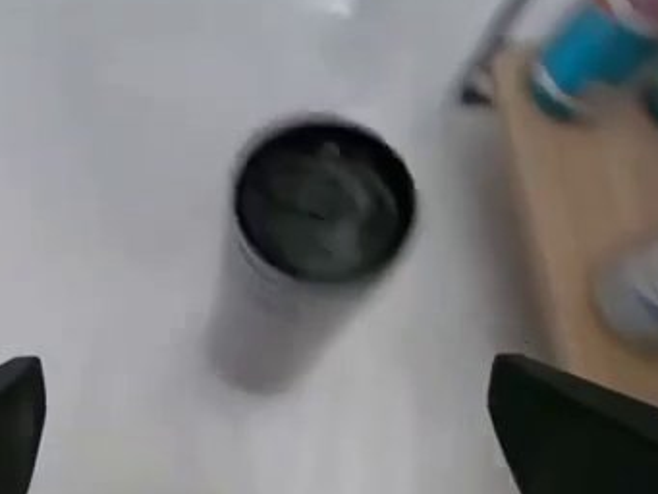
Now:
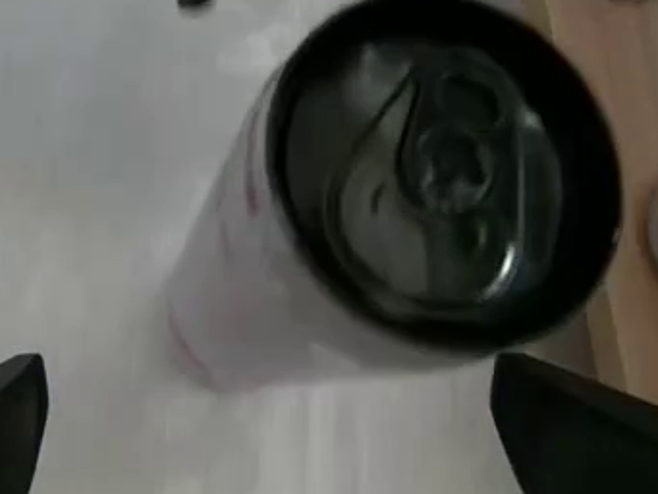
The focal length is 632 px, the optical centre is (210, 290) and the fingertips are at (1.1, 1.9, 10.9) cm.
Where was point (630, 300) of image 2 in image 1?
[589, 349]
